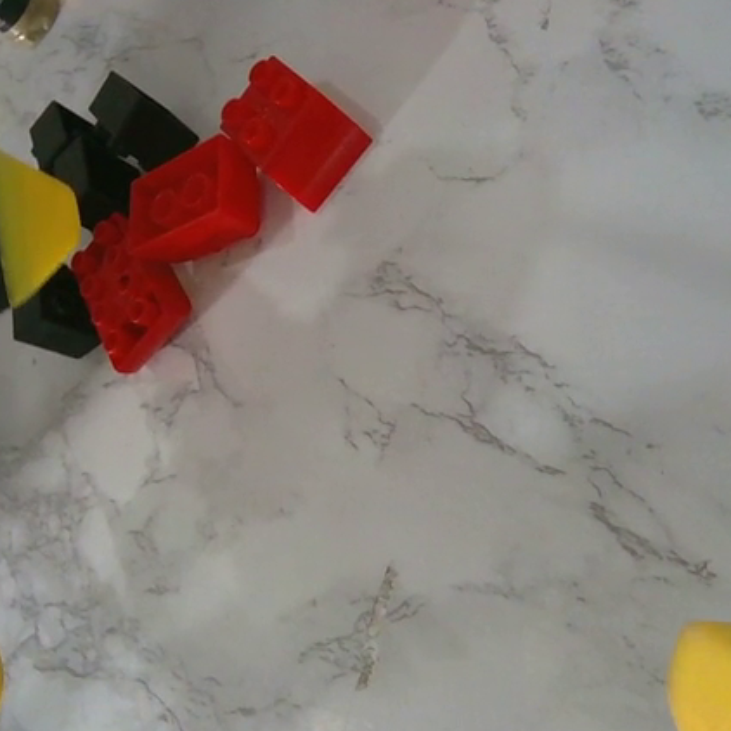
### On which side should I place a label so it sits over the small bottle at (12, 0), left or right?
left

### Is it wrong to say the small bottle at (12, 0) isn't to the right of the red lego at (290, 130)?
no

### After exchanging the positions of the small bottle at (12, 0) and the red lego at (290, 130), would the camera see the red lego at (290, 130) as the more distant of the two?
yes

